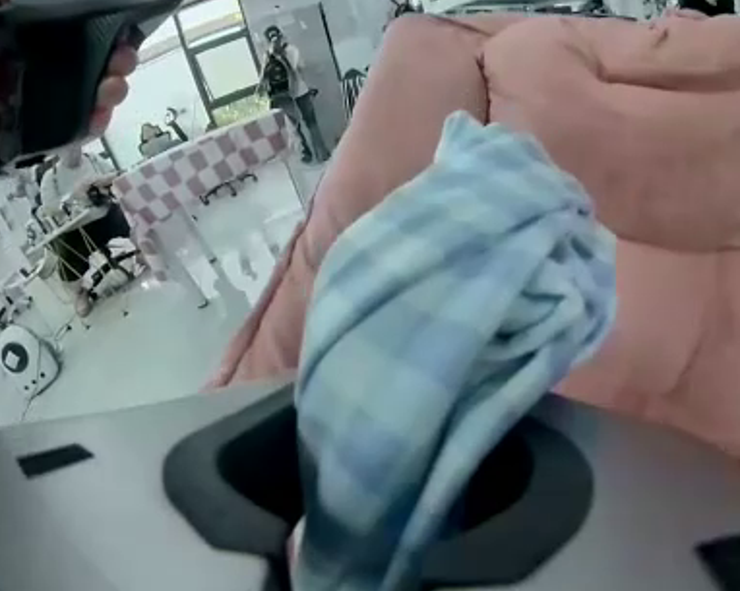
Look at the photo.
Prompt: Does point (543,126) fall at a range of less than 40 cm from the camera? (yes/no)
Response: Yes

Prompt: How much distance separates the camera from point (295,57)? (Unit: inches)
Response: 87.1 in

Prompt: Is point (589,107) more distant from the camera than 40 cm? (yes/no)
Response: No

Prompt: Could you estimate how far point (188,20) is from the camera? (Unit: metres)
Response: 2.448 m

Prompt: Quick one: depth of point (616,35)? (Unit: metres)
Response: 0.134 m

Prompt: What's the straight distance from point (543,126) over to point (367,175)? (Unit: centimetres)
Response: 17.0 cm

